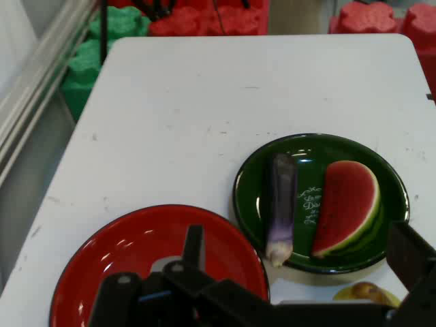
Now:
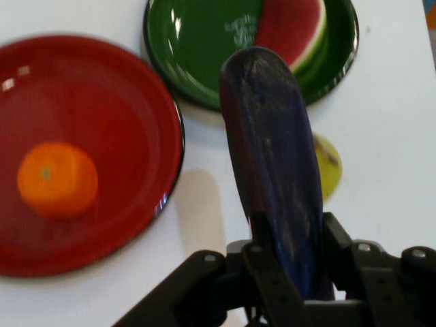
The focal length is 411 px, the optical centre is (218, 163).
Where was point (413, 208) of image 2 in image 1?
out of view
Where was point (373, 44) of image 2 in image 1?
[423, 209]
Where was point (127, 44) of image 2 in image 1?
[218, 211]
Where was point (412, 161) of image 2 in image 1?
out of view
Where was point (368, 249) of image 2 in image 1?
out of view
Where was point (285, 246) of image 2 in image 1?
out of view
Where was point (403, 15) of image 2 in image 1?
out of view
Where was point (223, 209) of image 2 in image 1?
out of view
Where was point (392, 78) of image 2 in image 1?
out of view
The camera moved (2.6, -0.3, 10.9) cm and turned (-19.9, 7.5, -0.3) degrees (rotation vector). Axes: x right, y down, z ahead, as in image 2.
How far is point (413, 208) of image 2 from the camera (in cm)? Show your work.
Match in image 1: out of view, so can't triangulate
Estimated depth ≈ 39.1 cm
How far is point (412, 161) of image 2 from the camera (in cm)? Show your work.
Match in image 1: out of view, so can't triangulate
Estimated depth ≈ 40.9 cm
